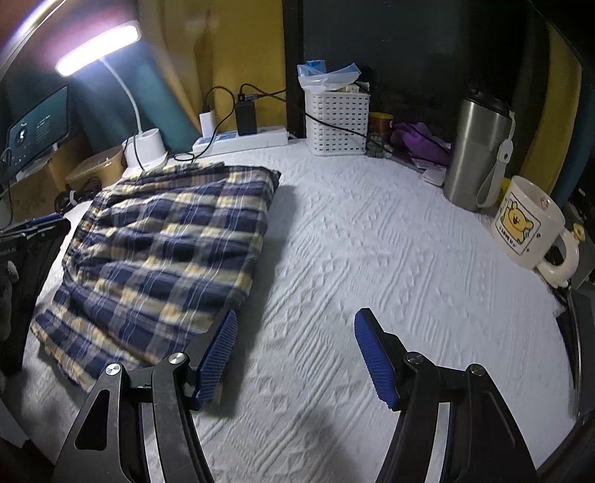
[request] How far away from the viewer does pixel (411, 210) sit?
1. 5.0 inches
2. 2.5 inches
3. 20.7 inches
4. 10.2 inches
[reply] 4
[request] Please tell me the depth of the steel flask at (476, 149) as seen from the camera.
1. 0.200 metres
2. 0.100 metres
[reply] 1
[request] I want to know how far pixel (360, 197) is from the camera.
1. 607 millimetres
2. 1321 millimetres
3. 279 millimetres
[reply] 3
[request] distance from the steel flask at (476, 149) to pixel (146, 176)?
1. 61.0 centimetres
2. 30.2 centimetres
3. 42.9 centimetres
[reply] 3
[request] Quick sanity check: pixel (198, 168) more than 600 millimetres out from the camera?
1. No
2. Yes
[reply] 1
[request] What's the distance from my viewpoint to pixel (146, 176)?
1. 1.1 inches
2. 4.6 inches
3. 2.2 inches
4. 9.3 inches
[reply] 4
